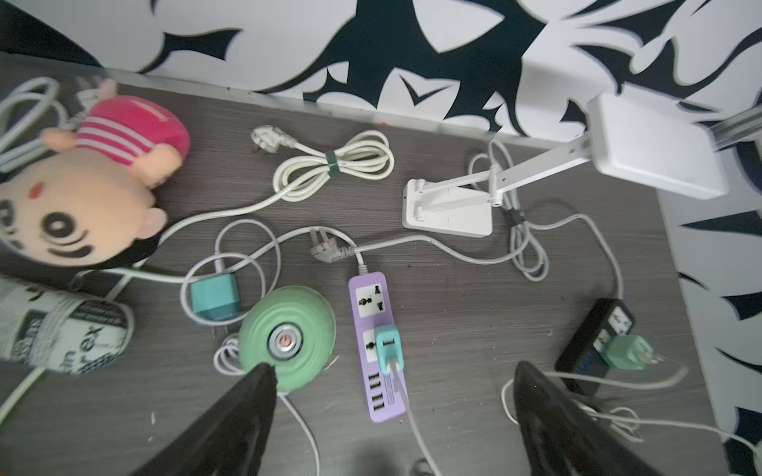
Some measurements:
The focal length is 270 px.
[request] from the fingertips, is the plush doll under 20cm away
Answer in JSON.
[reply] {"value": false}
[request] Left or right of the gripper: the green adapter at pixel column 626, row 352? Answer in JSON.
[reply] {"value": "right"}
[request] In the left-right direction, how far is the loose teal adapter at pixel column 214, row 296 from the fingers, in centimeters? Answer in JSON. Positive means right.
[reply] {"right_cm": -19.5}
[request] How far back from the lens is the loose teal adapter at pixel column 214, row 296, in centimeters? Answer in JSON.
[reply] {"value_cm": 29.9}
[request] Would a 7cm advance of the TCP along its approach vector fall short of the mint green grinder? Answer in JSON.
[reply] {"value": true}
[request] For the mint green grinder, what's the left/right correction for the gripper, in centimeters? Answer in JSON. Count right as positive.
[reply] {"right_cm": -8.6}
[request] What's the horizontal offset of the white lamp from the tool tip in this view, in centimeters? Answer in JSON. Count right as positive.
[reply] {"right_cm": 8.4}
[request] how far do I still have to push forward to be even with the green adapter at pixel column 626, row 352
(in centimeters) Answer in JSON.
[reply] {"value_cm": 19.4}
